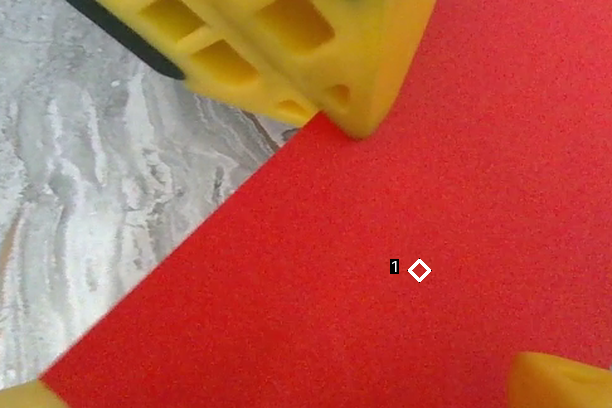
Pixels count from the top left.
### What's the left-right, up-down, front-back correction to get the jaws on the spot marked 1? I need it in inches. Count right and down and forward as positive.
(0.7, -0.7, 0.4)

